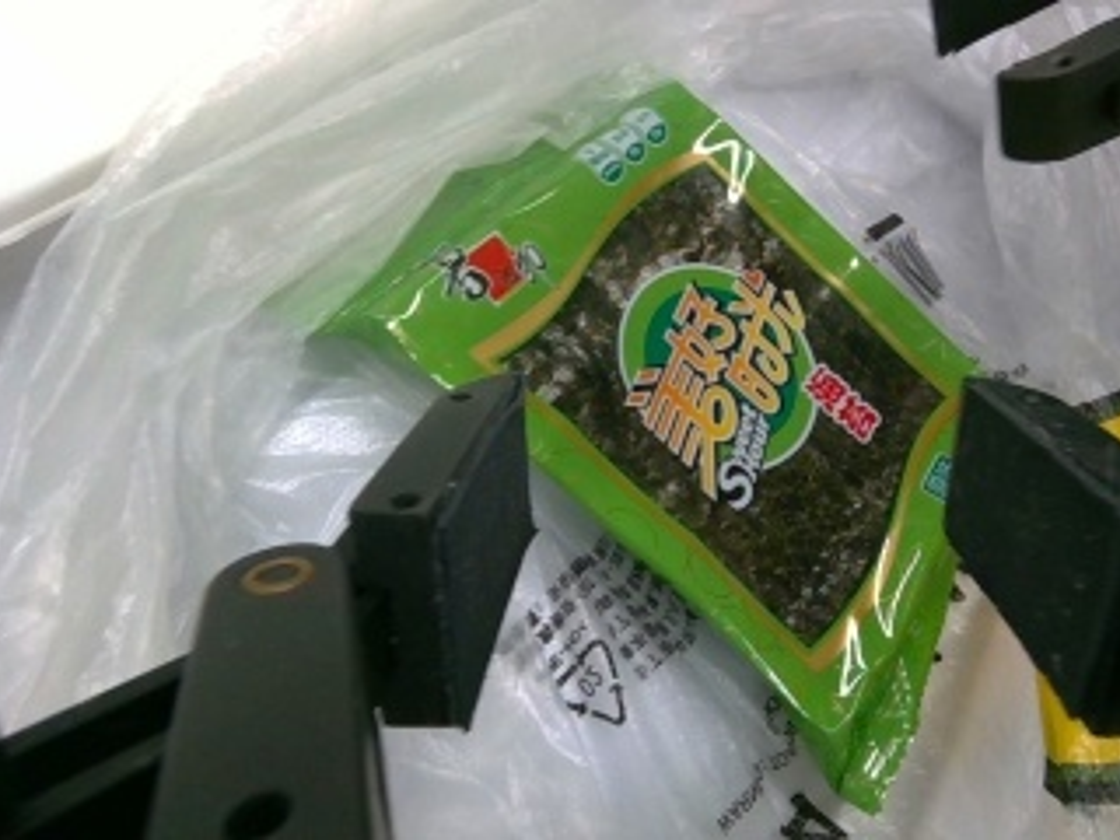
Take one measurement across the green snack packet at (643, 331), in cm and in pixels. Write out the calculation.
Physical size ~ 14.3 cm
Edges: (468, 172), (943, 602)
Size in the image = sqrt((943 - 468)**2 + (602 - 172)**2) = 641 px
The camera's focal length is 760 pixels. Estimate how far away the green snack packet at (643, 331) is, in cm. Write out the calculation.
Depth = focal length * physical size / size in the image = 760 * 14.3 / 641 = 17.0 cm
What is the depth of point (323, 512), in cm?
14.4
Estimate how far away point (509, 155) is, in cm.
17.3
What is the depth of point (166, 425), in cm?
13.9
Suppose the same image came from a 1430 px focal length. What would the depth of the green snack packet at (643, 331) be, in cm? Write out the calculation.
Depth = focal length * physical size / size in the image = 1430 * 14.3 / 641 = 31.9 cm
